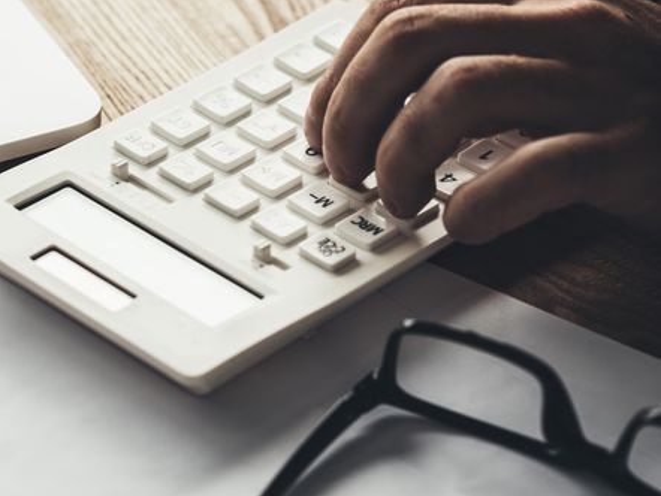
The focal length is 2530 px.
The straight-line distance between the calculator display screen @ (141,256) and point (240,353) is 52 mm.
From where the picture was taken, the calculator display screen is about 809 mm away.
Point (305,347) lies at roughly 800 mm from the camera.
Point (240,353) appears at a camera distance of 776 mm.
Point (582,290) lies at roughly 823 mm from the camera.
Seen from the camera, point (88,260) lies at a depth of 807 mm.
